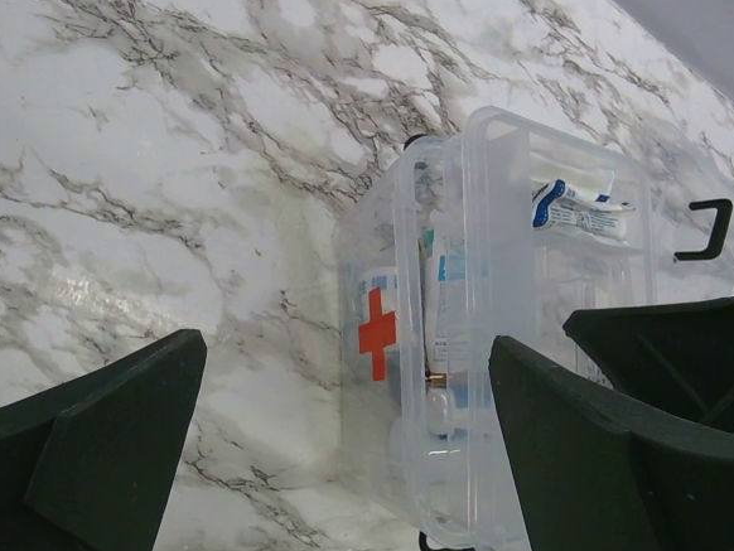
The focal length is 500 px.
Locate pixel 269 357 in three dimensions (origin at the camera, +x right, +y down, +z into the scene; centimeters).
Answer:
(-6.7, 5.6, 33.8)

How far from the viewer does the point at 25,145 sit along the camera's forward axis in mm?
305

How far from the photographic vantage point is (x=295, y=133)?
38.2 cm

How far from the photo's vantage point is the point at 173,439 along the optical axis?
0.126 metres

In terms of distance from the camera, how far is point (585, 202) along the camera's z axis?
301mm

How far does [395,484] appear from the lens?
291 millimetres

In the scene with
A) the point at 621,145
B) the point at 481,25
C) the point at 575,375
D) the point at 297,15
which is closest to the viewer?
the point at 575,375

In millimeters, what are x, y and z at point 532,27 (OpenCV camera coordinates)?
(173, -259, 517)

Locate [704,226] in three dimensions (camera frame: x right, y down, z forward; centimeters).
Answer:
(38.7, -5.6, 56.6)

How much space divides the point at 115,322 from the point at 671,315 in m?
0.301

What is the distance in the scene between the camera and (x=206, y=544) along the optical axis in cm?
29.8

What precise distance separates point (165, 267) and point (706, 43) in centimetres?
67.8

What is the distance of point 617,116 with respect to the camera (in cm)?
54.3

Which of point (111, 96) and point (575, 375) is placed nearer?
point (575, 375)

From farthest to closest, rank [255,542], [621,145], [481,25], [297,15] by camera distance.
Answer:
[621,145]
[481,25]
[297,15]
[255,542]

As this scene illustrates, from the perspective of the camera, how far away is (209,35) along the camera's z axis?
371mm

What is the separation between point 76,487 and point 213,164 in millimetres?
298

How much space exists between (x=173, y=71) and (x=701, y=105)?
616 mm

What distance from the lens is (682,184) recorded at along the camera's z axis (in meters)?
0.565

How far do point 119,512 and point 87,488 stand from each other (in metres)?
0.015

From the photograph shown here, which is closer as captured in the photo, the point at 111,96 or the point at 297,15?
the point at 111,96

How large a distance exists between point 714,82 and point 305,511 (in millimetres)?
707

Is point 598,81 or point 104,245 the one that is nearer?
point 104,245
